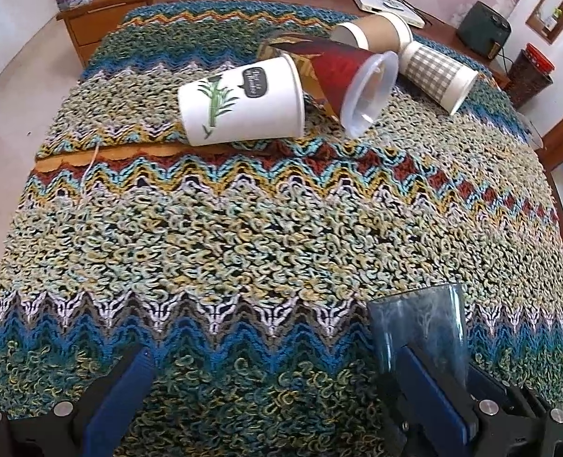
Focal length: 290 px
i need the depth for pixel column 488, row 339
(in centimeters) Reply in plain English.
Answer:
That's 19.9 centimetres.
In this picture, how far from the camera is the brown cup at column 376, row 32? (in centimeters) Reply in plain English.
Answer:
I'd say 26.4 centimetres.
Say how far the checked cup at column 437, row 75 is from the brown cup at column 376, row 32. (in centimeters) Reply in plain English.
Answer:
My estimate is 8.3 centimetres.
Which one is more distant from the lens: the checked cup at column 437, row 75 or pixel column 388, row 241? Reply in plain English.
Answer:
That would be the checked cup at column 437, row 75.
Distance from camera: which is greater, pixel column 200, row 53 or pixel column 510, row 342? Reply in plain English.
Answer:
pixel column 200, row 53
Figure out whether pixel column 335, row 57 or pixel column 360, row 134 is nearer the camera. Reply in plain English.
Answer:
Pixel column 335, row 57 is nearer.
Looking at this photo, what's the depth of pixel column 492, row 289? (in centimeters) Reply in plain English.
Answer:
It's roughly 21.4 centimetres from the lens.
